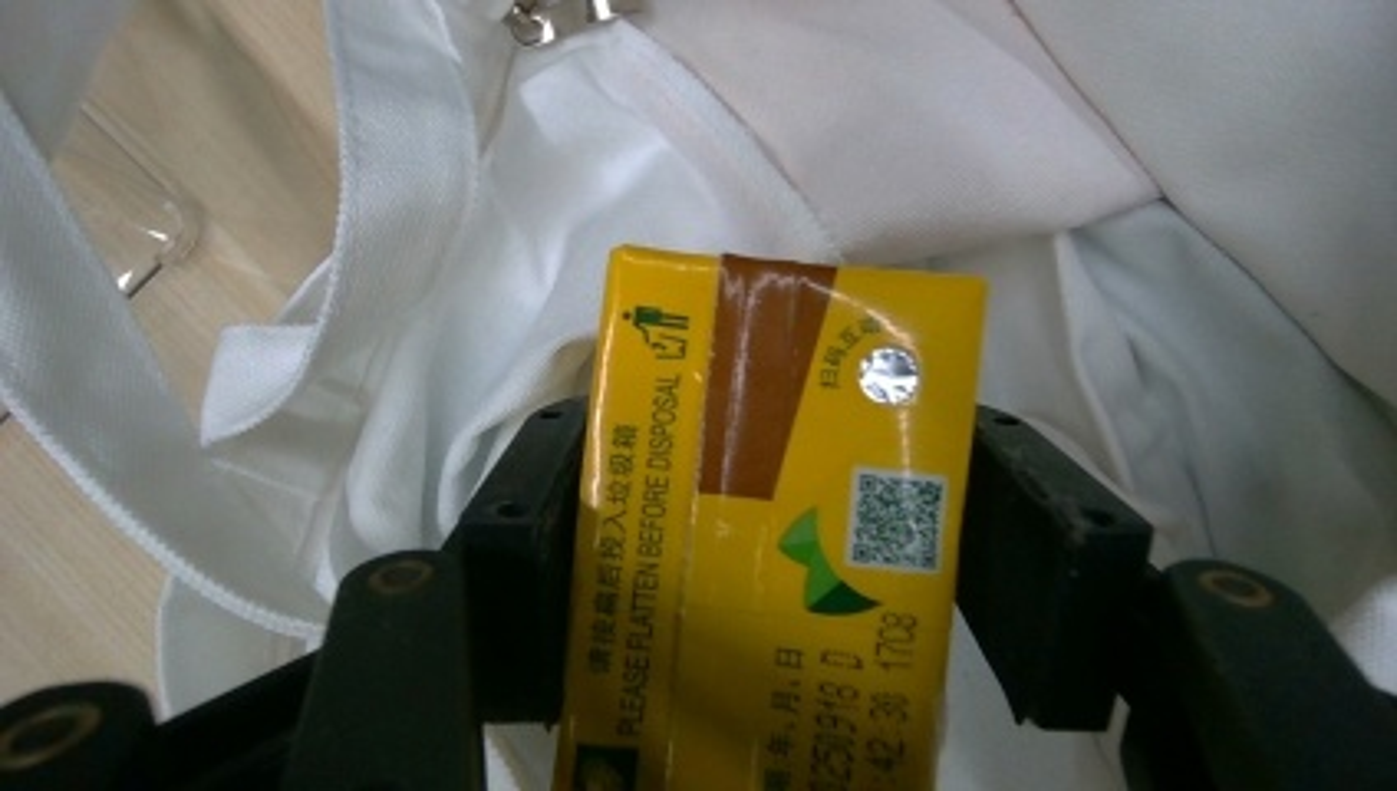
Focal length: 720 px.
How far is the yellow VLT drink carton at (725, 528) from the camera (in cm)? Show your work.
Real size ≈ 3.8 cm
Edge pixels: (582, 515), (953, 551)
Size in the image = sqrt((953 - 582)^2 + (551 - 515)^2) = 373 px
Distance from the camera = focal length * real size / size in the image = 720 * 3.8 / 373 = 7.3 cm
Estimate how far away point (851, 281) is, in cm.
7.1
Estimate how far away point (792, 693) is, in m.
0.07
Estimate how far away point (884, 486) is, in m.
0.07
